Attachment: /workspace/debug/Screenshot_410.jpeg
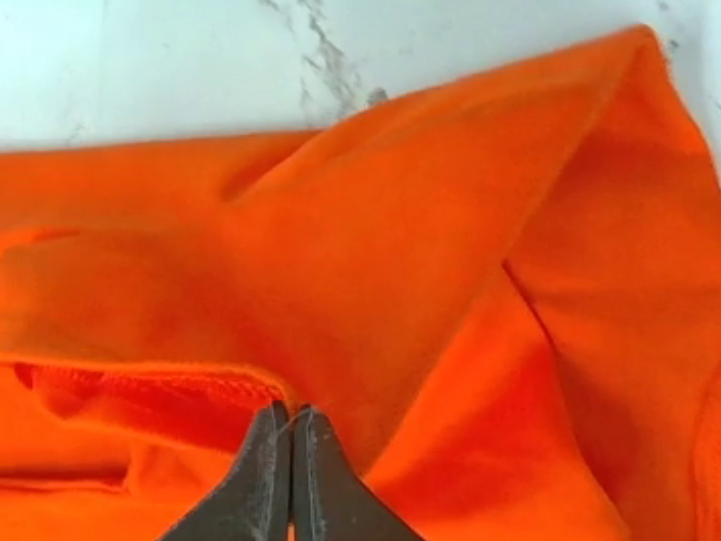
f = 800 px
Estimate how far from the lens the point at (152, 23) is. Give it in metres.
0.304 m

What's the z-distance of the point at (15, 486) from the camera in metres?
0.314 m

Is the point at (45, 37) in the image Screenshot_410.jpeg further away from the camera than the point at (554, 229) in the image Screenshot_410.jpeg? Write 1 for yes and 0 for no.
1

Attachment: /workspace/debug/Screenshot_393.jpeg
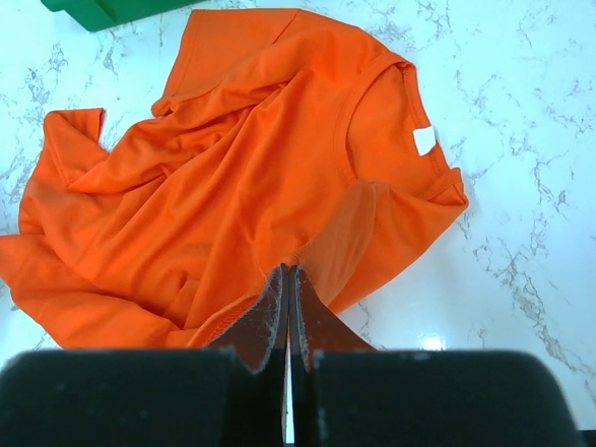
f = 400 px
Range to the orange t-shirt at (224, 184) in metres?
0.382 m

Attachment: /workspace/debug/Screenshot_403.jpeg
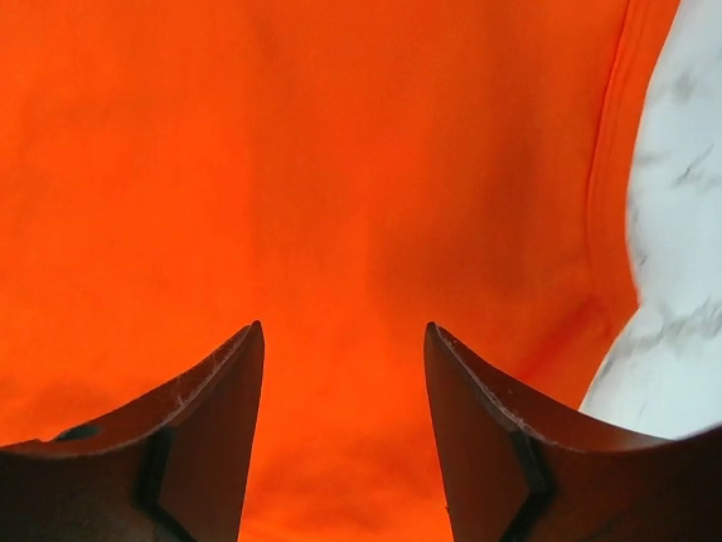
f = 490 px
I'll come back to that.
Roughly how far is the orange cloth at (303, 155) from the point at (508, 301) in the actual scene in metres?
0.100 m

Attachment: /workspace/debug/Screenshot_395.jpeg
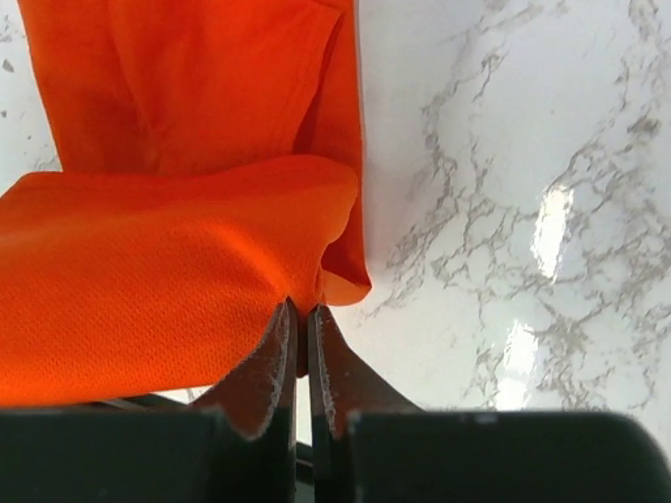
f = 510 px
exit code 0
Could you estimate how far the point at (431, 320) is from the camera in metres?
0.300 m

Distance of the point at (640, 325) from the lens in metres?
0.270 m

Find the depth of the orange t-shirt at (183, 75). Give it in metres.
0.295 m

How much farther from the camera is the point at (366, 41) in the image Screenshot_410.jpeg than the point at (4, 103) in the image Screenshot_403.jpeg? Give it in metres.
0.057 m

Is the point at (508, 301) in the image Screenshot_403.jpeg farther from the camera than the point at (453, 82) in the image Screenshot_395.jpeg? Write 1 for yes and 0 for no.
0

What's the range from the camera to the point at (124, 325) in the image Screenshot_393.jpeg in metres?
0.338 m

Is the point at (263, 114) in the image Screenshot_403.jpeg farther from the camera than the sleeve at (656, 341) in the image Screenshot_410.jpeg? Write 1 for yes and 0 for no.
0

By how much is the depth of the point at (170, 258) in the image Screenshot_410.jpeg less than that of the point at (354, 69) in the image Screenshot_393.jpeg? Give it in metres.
0.122 m

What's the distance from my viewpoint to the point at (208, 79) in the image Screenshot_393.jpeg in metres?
0.432 m

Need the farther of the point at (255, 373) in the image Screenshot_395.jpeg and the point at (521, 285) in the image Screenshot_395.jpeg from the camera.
the point at (521, 285) in the image Screenshot_395.jpeg

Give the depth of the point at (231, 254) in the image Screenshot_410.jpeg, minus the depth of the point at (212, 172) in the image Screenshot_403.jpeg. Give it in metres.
0.054 m

